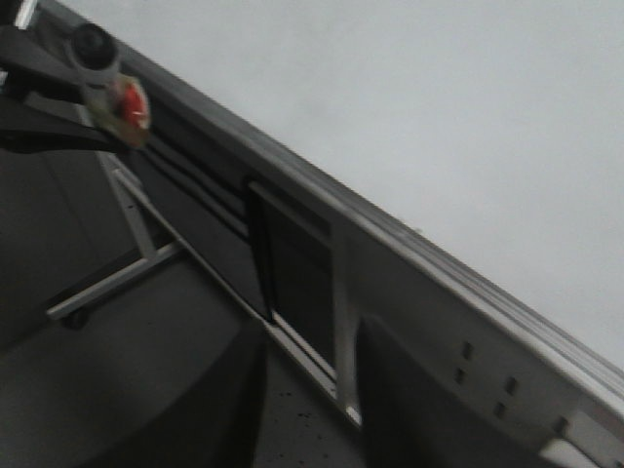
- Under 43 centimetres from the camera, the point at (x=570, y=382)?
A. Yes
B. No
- A. Yes
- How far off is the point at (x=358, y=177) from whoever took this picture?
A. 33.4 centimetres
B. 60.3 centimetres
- A. 33.4 centimetres
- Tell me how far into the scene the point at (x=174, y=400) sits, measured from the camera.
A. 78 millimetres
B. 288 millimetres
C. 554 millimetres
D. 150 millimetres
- A. 78 millimetres
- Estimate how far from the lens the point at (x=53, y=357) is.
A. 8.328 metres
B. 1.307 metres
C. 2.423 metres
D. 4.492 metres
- B. 1.307 metres
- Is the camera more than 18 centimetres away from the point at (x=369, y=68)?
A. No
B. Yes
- B. Yes
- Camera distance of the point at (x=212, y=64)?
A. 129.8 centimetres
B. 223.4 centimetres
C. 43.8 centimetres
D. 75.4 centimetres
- C. 43.8 centimetres
